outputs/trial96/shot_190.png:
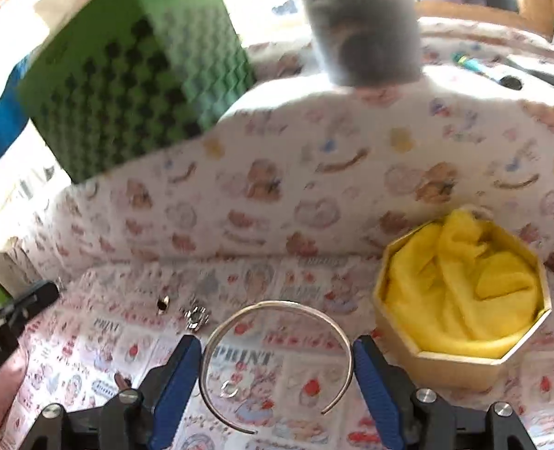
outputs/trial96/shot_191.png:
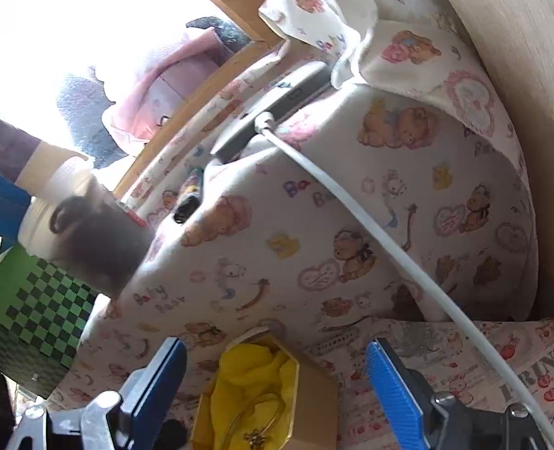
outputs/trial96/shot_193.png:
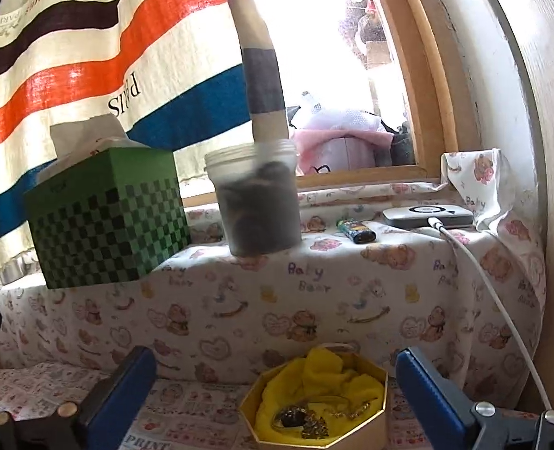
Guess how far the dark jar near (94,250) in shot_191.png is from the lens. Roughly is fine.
approx. 19 centimeters
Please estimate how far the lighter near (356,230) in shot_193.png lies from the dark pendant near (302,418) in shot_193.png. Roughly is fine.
approx. 18 centimeters
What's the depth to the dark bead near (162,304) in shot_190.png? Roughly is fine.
approx. 26 centimeters
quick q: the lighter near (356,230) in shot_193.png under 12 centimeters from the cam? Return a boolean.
false
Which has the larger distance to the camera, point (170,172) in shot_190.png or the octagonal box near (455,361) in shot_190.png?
point (170,172) in shot_190.png
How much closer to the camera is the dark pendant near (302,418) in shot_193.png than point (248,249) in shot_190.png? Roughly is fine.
9 centimeters
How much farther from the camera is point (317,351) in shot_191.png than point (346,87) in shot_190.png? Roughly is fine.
4 centimeters
